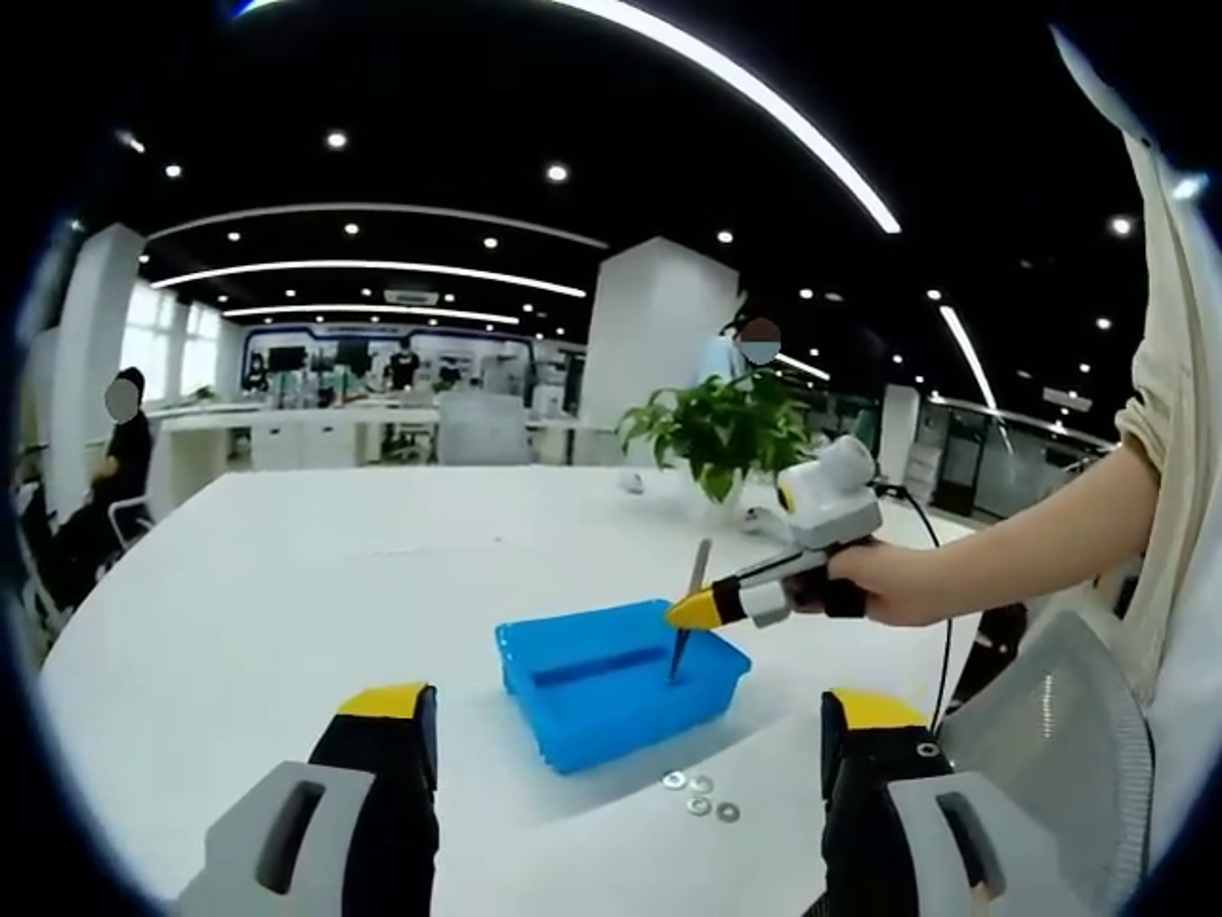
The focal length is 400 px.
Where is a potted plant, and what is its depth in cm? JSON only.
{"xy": [736, 428], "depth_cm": 74.0}
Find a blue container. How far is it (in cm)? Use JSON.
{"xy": [592, 688], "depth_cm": 30.5}
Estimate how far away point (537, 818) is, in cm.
17.7
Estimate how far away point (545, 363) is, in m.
4.924
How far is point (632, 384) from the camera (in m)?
3.074
